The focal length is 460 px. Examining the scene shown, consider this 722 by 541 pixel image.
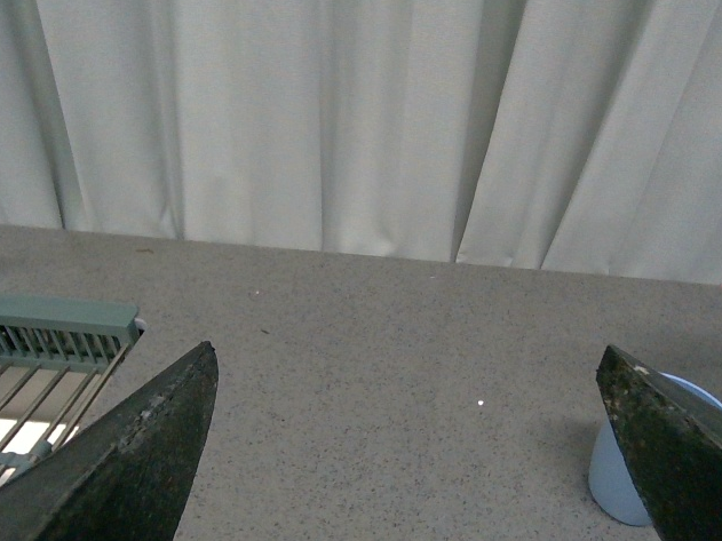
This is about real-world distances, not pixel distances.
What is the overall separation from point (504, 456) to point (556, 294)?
286 mm

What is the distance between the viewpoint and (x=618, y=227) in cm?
60.7

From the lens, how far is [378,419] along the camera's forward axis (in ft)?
1.387

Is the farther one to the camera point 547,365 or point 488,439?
point 547,365

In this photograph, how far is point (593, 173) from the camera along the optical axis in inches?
22.29

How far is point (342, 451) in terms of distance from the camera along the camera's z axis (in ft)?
1.286

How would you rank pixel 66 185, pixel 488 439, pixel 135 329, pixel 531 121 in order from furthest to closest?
pixel 66 185, pixel 531 121, pixel 135 329, pixel 488 439

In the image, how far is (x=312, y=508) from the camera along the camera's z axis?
34.7 centimetres

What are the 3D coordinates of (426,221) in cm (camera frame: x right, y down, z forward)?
(9.0, -6.7, 62.9)

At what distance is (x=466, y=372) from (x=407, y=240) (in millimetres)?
229

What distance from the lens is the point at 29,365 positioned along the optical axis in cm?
49.9

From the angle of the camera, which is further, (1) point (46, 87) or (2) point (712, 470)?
(1) point (46, 87)

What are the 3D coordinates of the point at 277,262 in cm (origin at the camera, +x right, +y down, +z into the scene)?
(-11.5, -1.1, 63.3)

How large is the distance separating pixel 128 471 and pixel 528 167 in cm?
58.6

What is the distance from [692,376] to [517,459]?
10.05 inches

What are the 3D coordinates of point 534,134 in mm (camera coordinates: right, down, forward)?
(210, -164, 550)

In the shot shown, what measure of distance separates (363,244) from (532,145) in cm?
25.8

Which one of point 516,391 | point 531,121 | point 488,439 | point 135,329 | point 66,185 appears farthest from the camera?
point 66,185

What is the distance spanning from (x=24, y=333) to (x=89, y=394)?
0.121 m

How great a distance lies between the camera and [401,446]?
40.0cm

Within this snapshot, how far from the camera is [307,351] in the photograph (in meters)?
0.490

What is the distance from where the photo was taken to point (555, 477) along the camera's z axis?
15.14 inches
